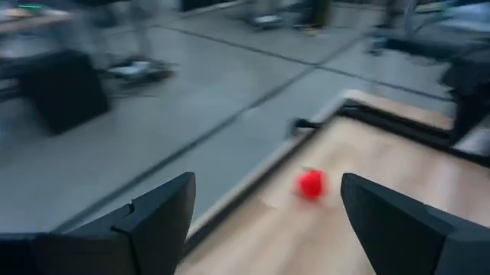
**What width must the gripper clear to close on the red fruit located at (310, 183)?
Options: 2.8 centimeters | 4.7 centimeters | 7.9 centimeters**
4.7 centimeters

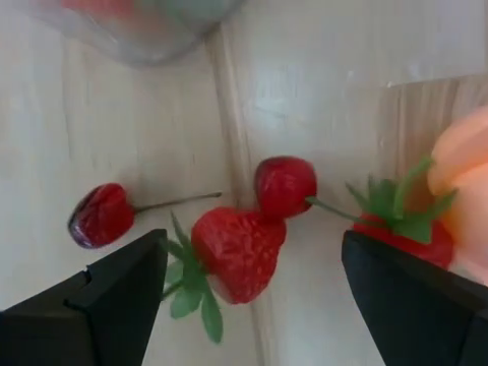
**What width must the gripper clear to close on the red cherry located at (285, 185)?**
2.1 centimeters

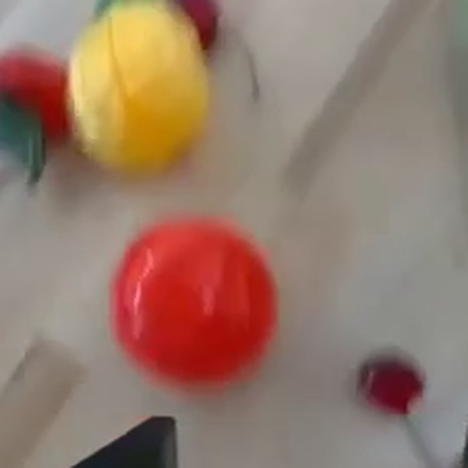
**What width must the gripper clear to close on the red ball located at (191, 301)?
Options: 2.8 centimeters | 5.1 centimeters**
5.1 centimeters

